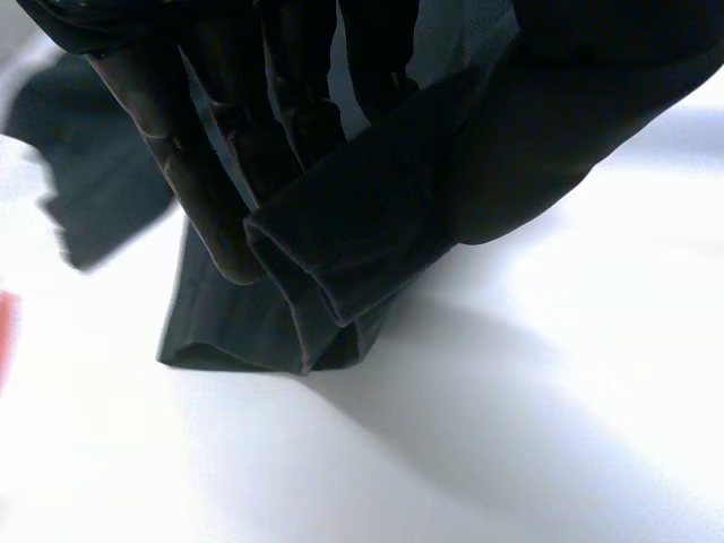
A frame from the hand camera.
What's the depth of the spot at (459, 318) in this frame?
22.8 centimetres
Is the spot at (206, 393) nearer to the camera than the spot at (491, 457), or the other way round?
the spot at (491, 457)
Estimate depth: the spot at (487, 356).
21.6 centimetres
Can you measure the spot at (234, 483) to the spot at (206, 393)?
5.4 centimetres
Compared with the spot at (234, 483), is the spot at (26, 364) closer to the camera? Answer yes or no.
no
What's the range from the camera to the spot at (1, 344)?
31.2 centimetres
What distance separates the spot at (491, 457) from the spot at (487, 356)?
4.6 centimetres
